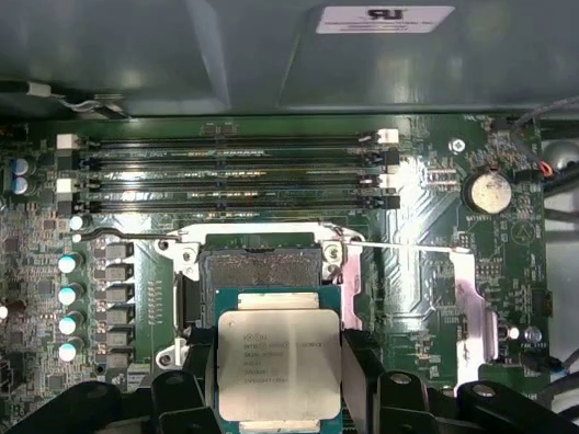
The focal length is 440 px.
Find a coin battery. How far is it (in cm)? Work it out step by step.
Location: (487, 192)
Opposite edges: (463, 192), (510, 192)
Size in the image = 510 - 463 = 47 px
Actual size ≈ 2.2 cm
Depth = focal length · actual size / size in the image = 440 · 2.2 / 47 = 20.6 cm
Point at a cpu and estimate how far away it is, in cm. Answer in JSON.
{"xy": [279, 365], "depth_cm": 15.2}
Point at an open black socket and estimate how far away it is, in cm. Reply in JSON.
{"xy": [260, 271], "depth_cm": 21.1}
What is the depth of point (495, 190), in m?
0.211
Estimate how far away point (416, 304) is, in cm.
21.4
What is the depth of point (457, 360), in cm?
21.4
